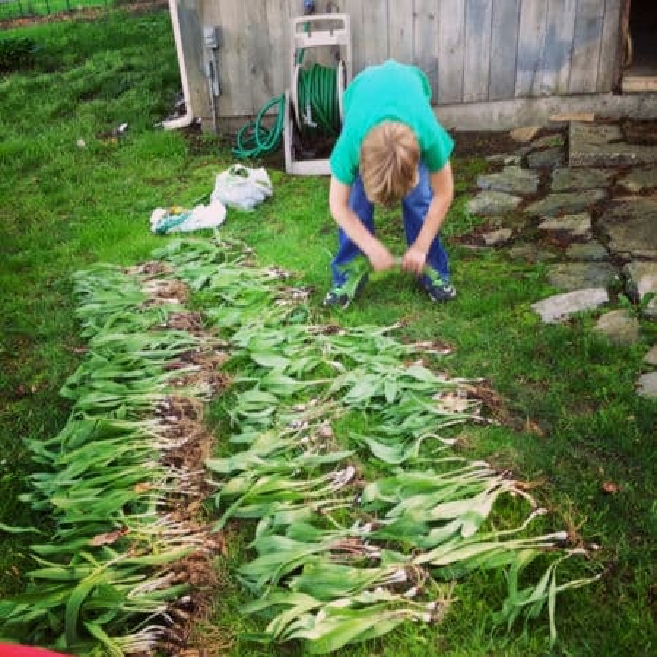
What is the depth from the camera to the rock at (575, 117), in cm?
623.8
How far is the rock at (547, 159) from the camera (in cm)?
571.9
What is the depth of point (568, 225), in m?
4.660
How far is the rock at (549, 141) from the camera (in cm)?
602.7
